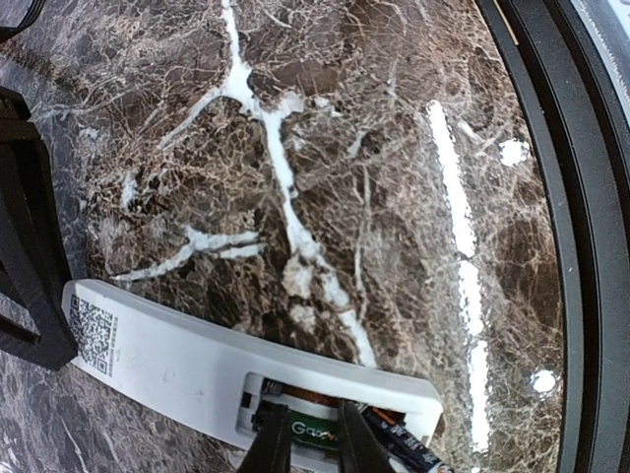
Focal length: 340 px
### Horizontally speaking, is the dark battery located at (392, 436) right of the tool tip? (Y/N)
Y

